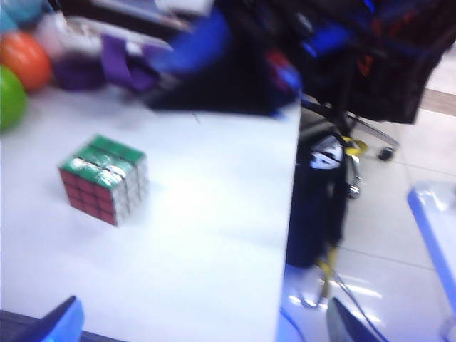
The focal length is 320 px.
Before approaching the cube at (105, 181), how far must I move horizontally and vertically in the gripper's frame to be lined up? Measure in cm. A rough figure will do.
left by 11 cm and down by 7 cm
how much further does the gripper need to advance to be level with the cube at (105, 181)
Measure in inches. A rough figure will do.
7 in
